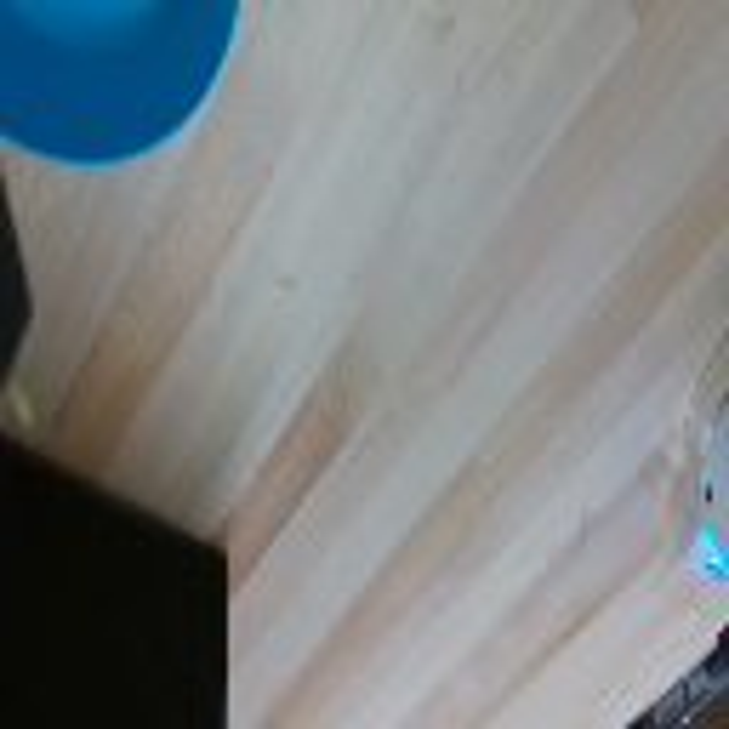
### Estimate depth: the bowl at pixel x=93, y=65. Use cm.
27 cm

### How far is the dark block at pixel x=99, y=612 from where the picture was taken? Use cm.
32 cm

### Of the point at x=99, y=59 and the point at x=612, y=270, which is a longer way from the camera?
the point at x=612, y=270

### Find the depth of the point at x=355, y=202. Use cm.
32 cm

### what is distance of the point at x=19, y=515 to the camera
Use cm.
33 cm

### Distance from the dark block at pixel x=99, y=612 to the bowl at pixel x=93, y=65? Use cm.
18 cm

